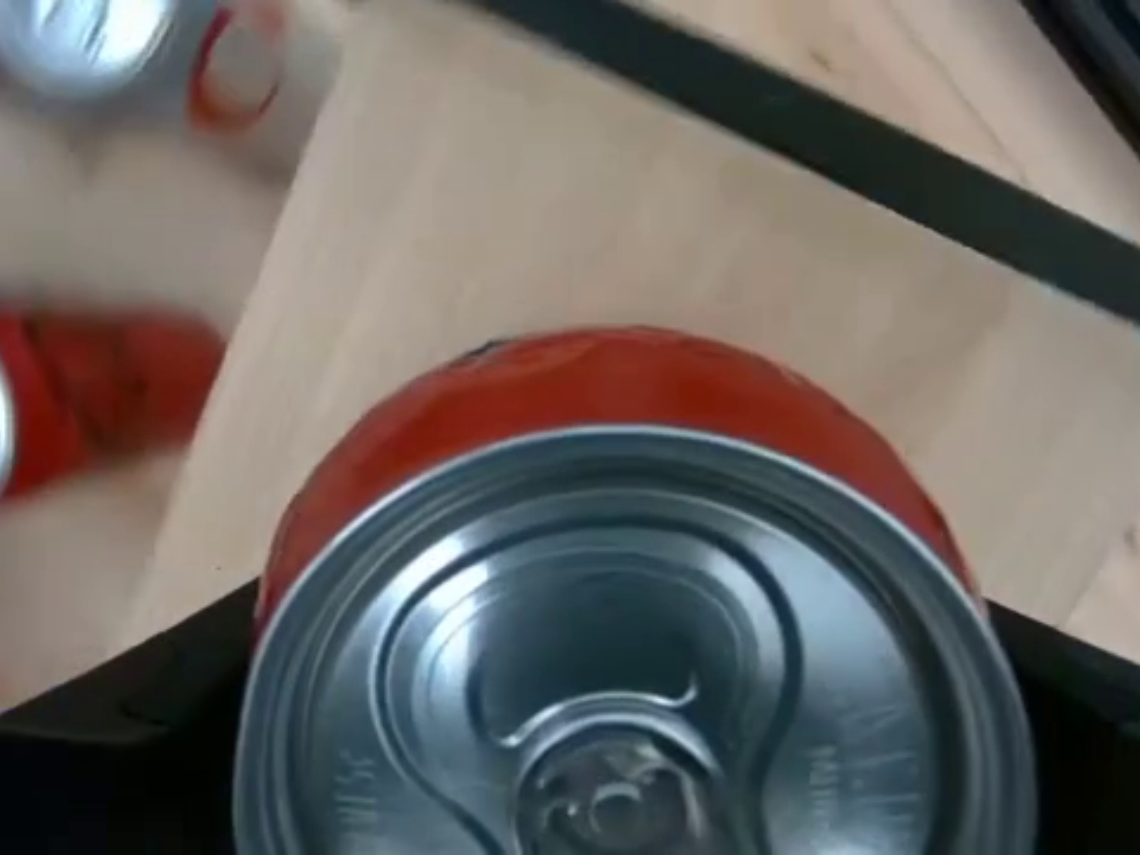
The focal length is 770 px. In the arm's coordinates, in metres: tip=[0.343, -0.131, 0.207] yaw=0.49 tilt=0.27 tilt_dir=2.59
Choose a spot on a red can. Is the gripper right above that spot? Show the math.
Red can: at (642, 592)
Spot straight below the gripper: (592, 562)
Error right in the image ≈ 0.007 m
Error up in the image ≈ 0.010 m, after correcting for the viewing angle (in raw pixels, the point is below the landing spot)
Image right, in the arm's axes = (cos(yaw), sin(yaw)) = (cos(0.49), sin(0.49)) = (0.882, 0.471)
Image up, in the arm's axes = (-sin(yaw), cos(yaw)) = (-0.471, 0.882)
Move = error right * image right + error up * image up = 0.007 * (0.882, 0.471) + 0.010 * (-0.471, 0.882) = (0.001, 0.012) m
Goal = tip + move = (0.343, -0.131) + (0.001, 0.012) = (0.344, -0.119) m
Distance to move = sqrt(0.001^2 + 0.012^2) = 0.012 m
Lined up (within 0.02 m)? 0.012 < 0.02, so yes
